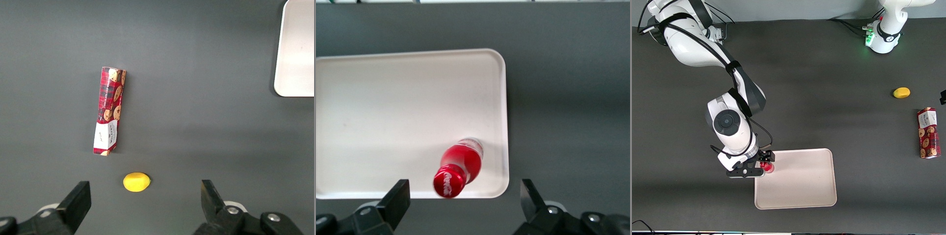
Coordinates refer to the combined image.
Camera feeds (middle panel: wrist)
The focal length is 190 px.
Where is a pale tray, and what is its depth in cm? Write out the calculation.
Location: (389, 107)
Endpoints: (411, 52), (412, 198)
Apparent span = √((412 − 411)² + (198 − 52)²) = 146 px
Physical span ≈ 27.3 cm
Depth = focal length × physical span / apparent span = 190 × 27.3 / 146 = 35.5 cm
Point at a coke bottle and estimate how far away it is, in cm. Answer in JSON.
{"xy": [459, 167], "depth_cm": 19.8}
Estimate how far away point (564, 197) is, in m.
0.340
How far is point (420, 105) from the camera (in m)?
0.355
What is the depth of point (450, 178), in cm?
18.4
